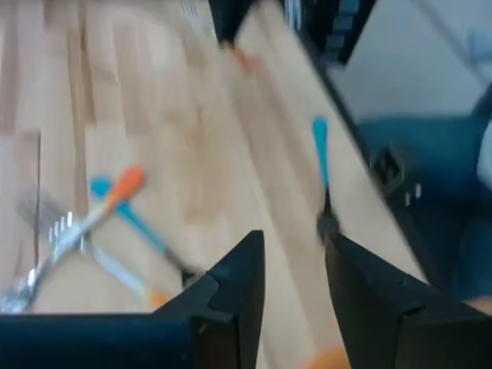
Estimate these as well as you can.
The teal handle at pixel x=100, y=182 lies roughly 296 mm from the fingertips.
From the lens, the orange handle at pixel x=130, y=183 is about 343 mm away.
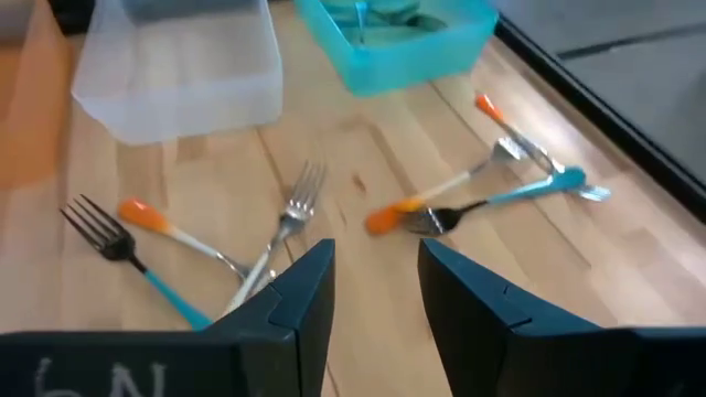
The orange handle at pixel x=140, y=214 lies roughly 287 mm from the fingertips.
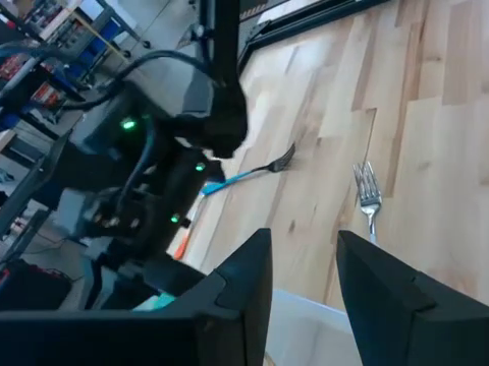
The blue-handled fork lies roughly 418 mm from the fingertips.
